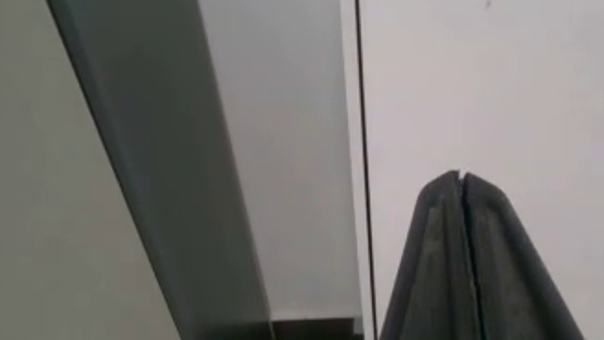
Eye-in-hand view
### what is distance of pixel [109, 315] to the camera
63 cm

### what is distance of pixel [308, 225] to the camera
96 cm

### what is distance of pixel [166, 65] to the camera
62 cm

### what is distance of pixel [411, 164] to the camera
49 cm

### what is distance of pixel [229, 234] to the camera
83 cm

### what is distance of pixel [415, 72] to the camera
44 cm

